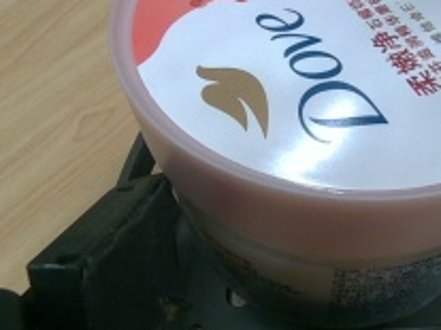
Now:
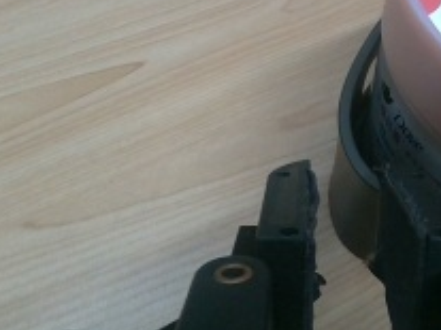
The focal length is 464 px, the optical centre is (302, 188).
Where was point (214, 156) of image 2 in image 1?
hidden
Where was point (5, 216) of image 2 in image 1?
out of view
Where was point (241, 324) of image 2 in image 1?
on the gripper
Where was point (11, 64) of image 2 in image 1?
out of view
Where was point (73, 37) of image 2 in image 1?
out of view
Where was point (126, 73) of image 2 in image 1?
out of view
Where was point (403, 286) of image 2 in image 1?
on the gripper
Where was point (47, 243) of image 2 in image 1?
out of view
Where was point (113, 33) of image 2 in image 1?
out of view
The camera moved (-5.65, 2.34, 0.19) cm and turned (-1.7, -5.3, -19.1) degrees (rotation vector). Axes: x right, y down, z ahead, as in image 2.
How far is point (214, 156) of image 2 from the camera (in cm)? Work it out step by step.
Same point in image 1: hidden, so can't triangulate
Depth ≈ 16.1 cm
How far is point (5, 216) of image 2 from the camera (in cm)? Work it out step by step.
Same point in image 1: out of view, so can't triangulate
Depth ≈ 14.9 cm
